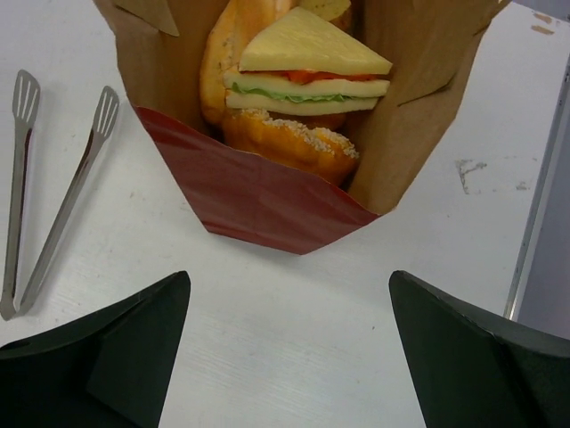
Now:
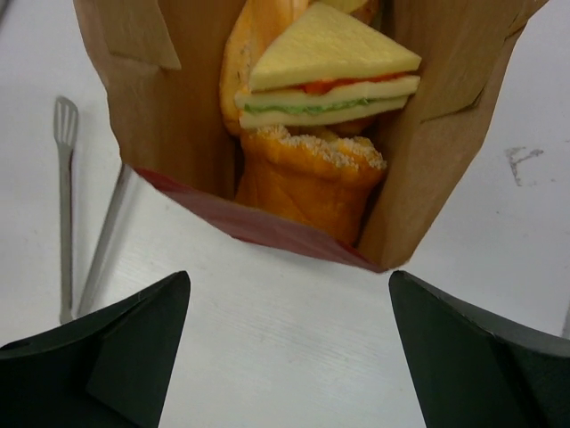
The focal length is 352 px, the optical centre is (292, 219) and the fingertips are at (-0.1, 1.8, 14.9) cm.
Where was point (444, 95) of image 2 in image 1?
[419, 83]
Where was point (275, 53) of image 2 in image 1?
[264, 40]
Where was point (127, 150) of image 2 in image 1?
[131, 94]
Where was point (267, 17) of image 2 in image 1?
[251, 14]
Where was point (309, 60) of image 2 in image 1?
[295, 50]
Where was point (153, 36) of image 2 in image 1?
[153, 1]
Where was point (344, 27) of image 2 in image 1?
[324, 29]
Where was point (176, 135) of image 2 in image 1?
[165, 102]
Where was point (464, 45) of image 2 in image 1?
[434, 45]
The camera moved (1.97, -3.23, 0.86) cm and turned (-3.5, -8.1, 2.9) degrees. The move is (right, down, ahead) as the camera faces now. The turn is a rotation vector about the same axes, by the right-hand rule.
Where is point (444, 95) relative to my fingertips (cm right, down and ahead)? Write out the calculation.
Same point in image 1: (419, 83)
Lens distortion: small
With the camera's turn undone = (419, 83) rotated by (3.5, 8.1, -2.9) degrees = (475, 40)
Shift in y = 40 − 95 = -55 px
Pixels from centre = 40 − 219 = -179 px
Depth = (focal length × move down − pixels from centre × move ahead) / shift = (352 × (-3.23) − (-179) × 0.86) / (-55) = (-1136.96 − (-153.94)) / (-55) = -983.02 / (-55) = 17.9 cm
Right of the camera ≈ 7.9 cm
Down from the camera ≈ -6.4 cm
Offset = (right, down, depth) − fingertips = (7.9, -6.4, 17.9) − (-0.1, 1.8, 14.9) = (8.0, -8.2, 3.0) cm
Is that point where the fingertips would close? no
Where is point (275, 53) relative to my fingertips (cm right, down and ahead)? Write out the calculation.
Same point in image 1: (264, 40)
Lens distortion: small
With the camera's turn undone = (264, 40) rotated by (3.5, 8.1, -2.9) degrees = (304, 13)
Shift in y = 13 − 53 = -40 px
Pixels from centre = 13 − 219 = -206 px
Depth = (focal length × move down − pixels from centre × move ahead) / shift = (352 × (-3.23) − (-206) × 0.86) / (-40) = (-1136.96 − (-177.16)) / (-40) = -959.8 / (-40) = 24.0 cm
Right of the camera = (x − centre x) × depth / focal length = (275 − 292) × 24.0 / 352 = -1.2 cm
Down from the camera = (y − centre y) × depth / focal length = (53 − 219) × 24.0 / 352 = -11.3 cm
Offset = (right, down, depth) − fingertips = (-1.2, -11.3, 24.0) − (-0.1, 1.8, 14.9) = (-1.1, -13.1, 9.1) cm
Is that point where the fingertips would close? no
